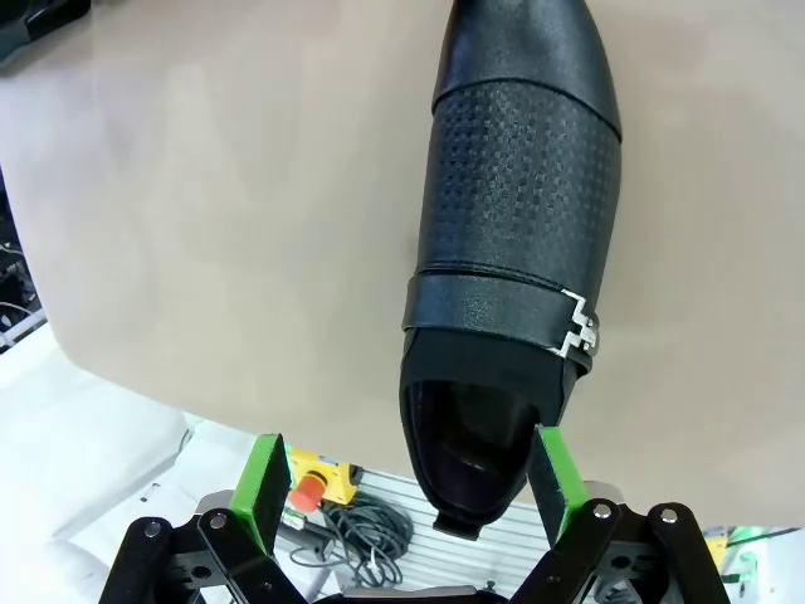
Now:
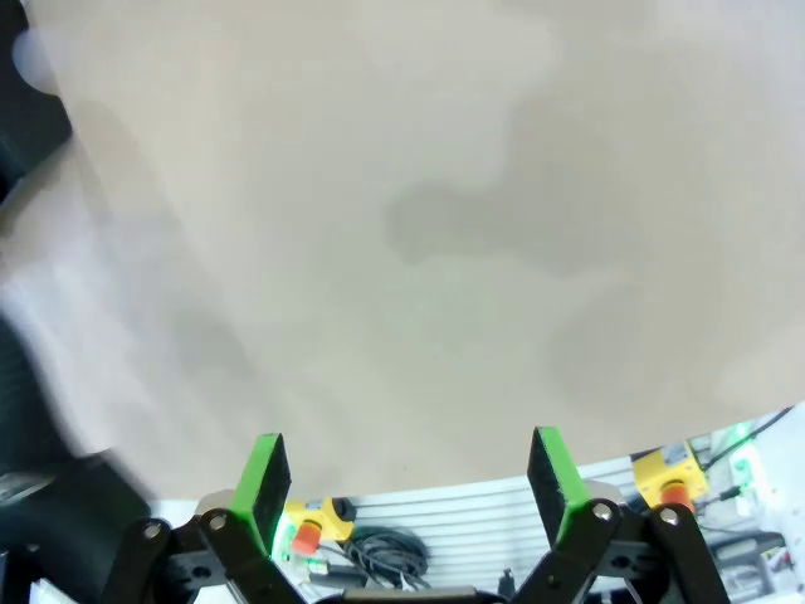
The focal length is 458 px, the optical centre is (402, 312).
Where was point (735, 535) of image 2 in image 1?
out of view
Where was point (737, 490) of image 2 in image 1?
[736, 578]
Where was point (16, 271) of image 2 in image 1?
[104, 56]
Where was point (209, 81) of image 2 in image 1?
out of view
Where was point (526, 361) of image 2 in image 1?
[728, 420]
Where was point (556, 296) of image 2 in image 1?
[790, 374]
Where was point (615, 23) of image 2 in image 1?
out of view
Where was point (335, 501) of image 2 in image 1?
[351, 461]
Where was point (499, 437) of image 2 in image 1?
[649, 479]
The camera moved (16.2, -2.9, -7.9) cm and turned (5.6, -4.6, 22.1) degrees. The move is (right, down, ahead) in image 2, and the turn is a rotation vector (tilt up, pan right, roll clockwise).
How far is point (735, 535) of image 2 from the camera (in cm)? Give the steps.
In image 1: out of view, so can't triangulate
Estimated depth ~ 51.4 cm
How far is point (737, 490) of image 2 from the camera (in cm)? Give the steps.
In image 1: (736, 578)
Lens distortion: too large to triangulate
Estimated depth ~ 41.7 cm
